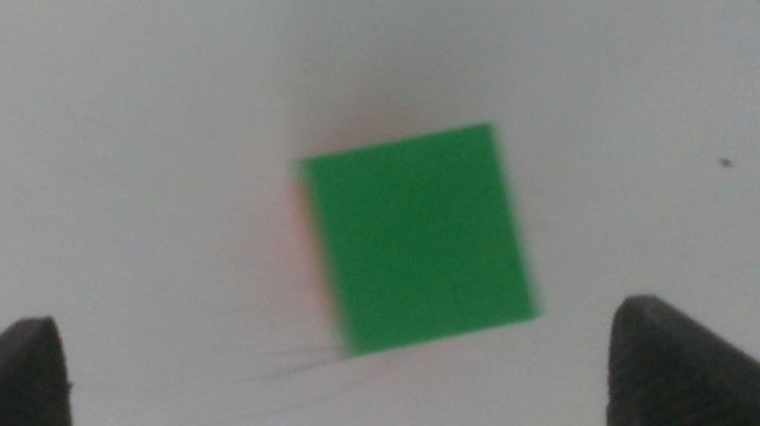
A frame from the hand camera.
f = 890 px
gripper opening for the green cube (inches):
1.8
